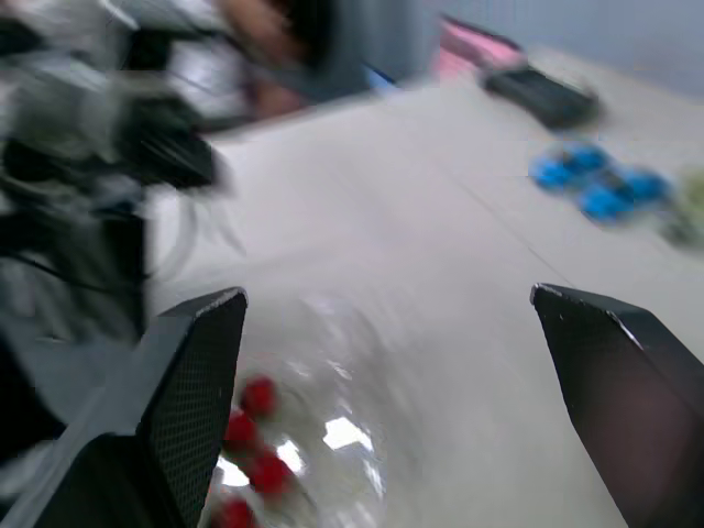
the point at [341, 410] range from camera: 33 centimetres
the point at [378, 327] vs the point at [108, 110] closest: the point at [108, 110]
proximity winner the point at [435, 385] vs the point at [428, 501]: the point at [428, 501]
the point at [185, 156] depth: 24 centimetres
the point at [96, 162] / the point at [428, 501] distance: 30 centimetres
